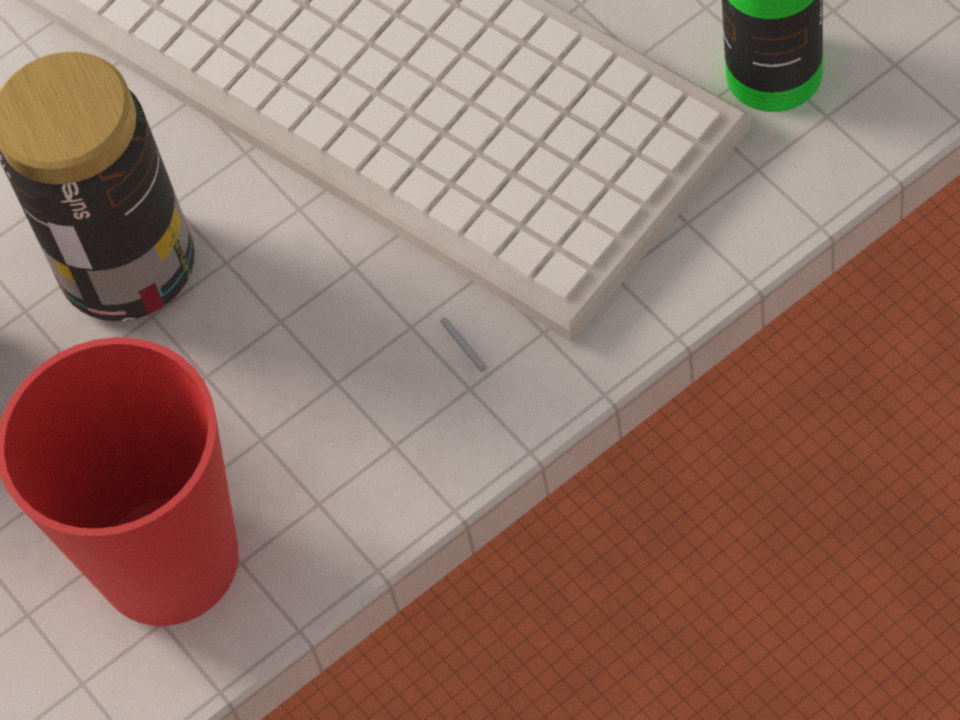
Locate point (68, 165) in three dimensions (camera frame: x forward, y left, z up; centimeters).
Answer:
(106.6, 16.1, 7.6)

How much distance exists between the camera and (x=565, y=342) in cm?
114.4

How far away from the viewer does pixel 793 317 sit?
2087mm

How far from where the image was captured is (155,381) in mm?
1053

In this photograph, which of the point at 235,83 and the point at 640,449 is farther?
the point at 640,449

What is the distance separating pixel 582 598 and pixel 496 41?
854 mm

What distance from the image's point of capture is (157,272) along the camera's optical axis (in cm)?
114.7

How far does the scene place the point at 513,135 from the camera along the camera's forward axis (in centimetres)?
117.7

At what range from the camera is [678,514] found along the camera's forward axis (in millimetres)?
2018

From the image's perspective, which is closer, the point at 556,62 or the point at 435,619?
the point at 556,62

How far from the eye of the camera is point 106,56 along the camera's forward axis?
1.243 m

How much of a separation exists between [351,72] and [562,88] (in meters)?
0.095

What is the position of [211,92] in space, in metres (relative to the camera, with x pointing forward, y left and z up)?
(1.209, 0.119, 0.119)

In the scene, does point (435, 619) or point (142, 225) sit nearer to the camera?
point (142, 225)

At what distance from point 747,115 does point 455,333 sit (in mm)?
159

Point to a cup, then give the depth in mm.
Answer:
(120, 467), 1100 mm

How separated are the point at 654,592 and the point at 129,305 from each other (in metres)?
0.899

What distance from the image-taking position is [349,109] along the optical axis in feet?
3.915
